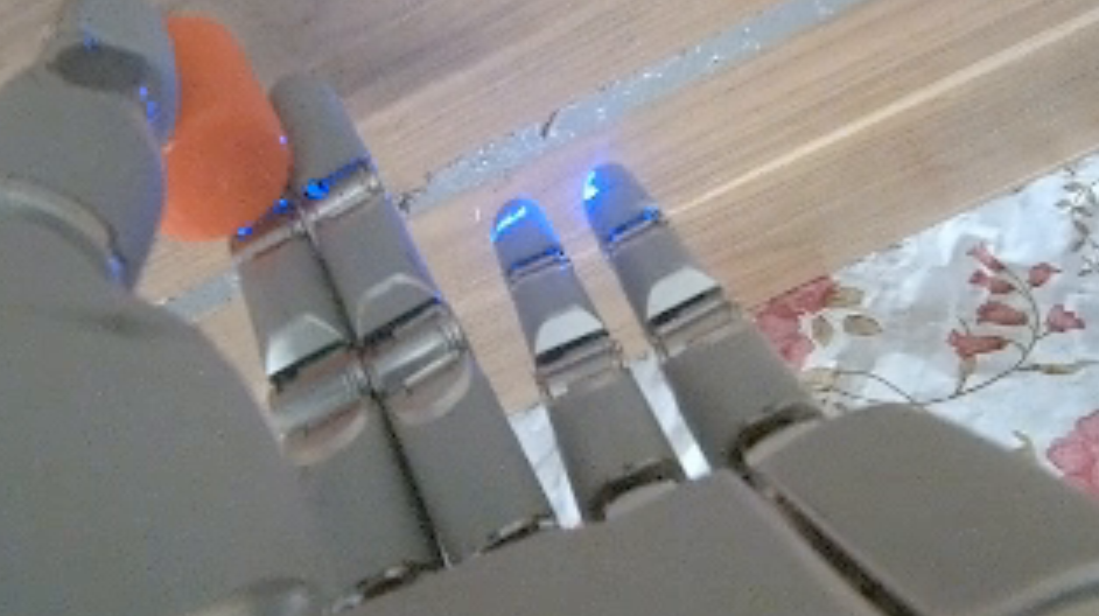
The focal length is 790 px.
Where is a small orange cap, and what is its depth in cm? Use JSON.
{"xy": [225, 159], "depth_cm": 13.1}
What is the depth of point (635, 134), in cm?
30.5
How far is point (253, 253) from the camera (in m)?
0.14
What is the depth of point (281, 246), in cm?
13.8
